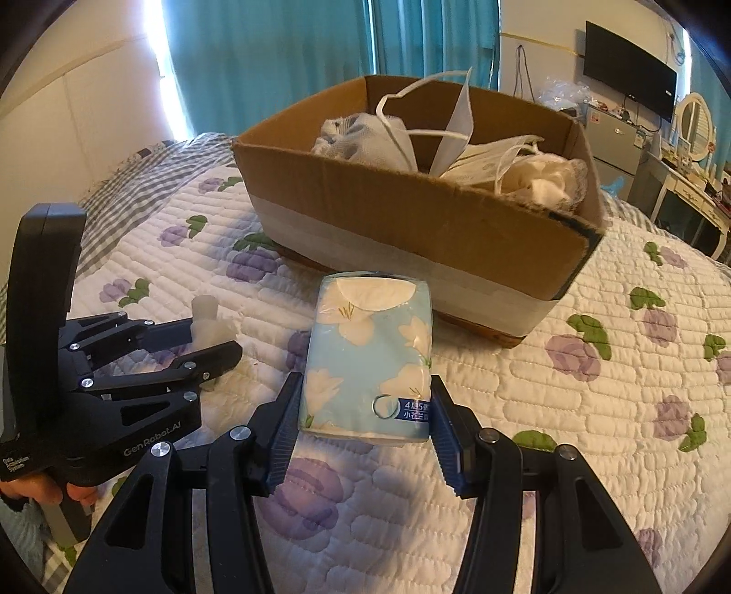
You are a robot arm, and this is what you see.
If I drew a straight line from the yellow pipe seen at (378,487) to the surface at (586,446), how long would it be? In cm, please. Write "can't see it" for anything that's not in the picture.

can't see it

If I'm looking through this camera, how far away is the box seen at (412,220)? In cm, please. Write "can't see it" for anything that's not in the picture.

12.3

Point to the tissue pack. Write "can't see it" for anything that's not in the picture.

(370,360)

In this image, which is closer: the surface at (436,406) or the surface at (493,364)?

surface at (436,406)

